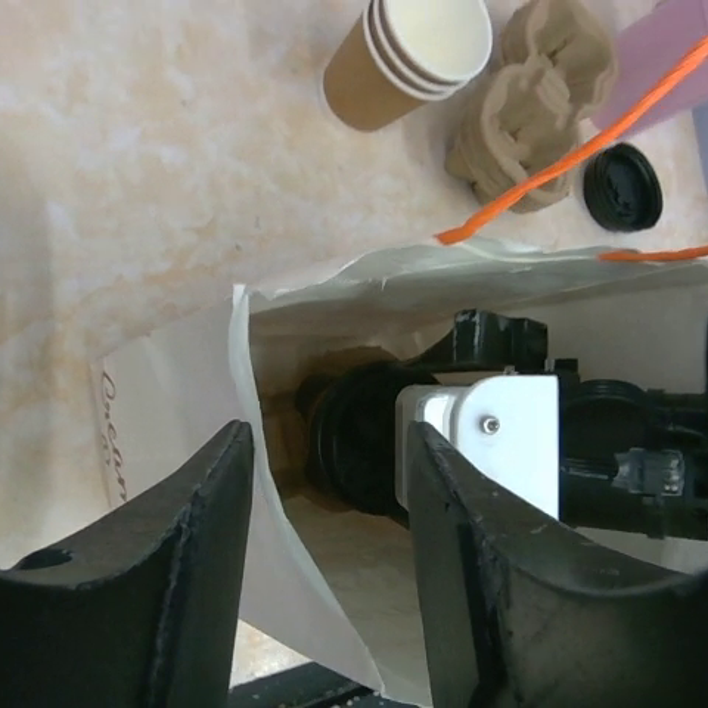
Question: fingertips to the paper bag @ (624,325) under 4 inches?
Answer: no

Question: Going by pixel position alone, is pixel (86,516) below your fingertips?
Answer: yes

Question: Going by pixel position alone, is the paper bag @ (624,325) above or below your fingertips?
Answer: above

